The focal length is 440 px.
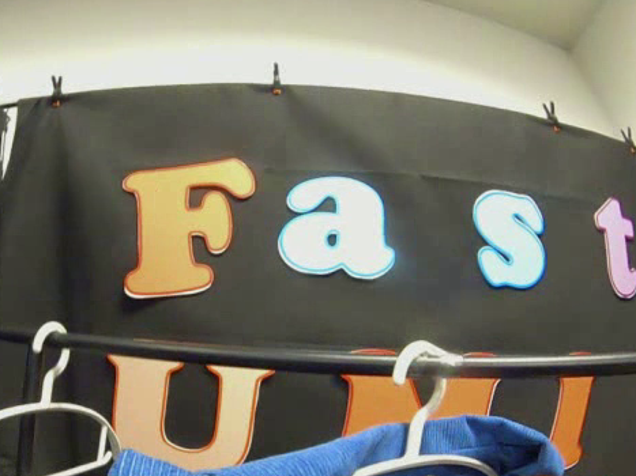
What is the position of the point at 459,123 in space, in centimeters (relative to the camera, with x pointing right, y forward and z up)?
(40.6, 110.2, 34.4)

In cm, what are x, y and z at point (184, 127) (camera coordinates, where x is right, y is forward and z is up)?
(-30.4, 100.8, 31.4)

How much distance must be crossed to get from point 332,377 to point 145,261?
455 mm

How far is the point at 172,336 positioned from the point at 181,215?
0.29 meters

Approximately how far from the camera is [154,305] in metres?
0.80

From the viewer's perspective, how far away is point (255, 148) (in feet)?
3.25

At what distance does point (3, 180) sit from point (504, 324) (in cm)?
126.4

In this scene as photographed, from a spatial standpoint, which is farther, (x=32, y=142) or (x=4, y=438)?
(x=32, y=142)

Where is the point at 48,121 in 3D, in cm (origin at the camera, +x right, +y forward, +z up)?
(-69.9, 100.2, 39.7)

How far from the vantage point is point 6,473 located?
1.926 feet

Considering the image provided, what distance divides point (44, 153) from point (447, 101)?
3.621 ft

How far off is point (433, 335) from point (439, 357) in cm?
55.6

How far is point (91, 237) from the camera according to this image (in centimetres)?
84.8

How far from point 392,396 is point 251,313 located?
322 millimetres

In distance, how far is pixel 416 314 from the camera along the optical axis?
2.770 feet

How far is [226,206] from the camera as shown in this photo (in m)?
0.91

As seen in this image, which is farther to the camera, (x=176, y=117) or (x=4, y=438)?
(x=176, y=117)

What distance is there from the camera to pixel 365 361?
12.34 inches

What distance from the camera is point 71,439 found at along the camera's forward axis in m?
0.69

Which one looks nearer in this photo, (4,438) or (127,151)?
(4,438)

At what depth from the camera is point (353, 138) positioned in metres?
1.03
